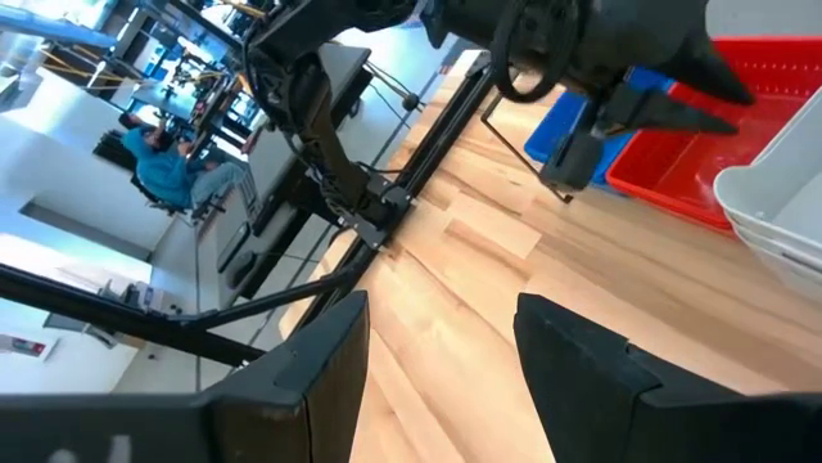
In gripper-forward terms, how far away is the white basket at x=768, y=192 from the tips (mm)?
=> 168 millimetres.
